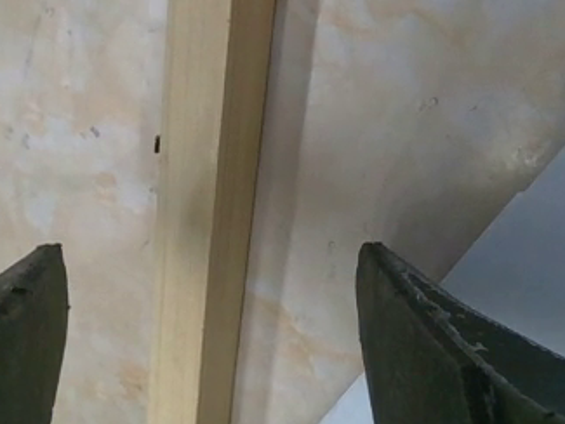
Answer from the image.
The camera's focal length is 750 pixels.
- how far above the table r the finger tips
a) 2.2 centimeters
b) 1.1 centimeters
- a) 2.2 centimeters
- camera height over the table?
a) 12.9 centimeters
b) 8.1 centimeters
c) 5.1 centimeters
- a) 12.9 centimeters
